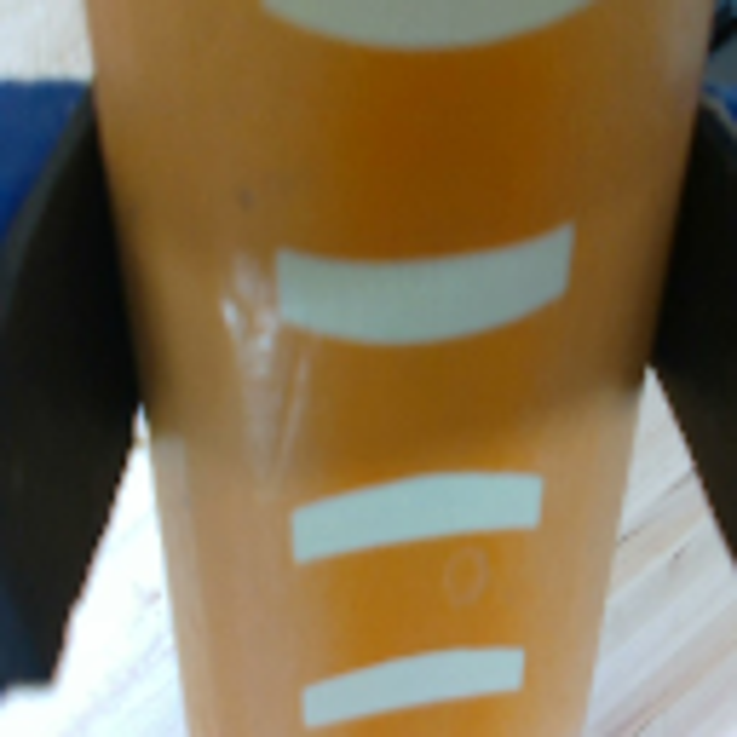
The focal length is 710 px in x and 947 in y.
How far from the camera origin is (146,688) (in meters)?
0.367

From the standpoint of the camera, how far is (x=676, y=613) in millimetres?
472

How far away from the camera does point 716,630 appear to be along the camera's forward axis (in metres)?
0.488

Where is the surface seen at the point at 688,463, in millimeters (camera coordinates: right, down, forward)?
(193, 44, 435)

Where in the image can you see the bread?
(405, 377)

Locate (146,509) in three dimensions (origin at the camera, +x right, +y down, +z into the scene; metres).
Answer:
(-0.105, 0.051, 0.338)

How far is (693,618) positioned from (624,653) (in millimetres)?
51

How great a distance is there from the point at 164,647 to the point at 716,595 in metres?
0.354

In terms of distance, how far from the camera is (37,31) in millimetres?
272

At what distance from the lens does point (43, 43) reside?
0.274 metres

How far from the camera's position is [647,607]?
46.3 centimetres

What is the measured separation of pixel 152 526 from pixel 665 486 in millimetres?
297

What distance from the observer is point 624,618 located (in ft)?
1.514

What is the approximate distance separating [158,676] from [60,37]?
0.233m

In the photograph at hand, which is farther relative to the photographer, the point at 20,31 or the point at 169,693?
the point at 169,693

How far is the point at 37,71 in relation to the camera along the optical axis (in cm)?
27.6
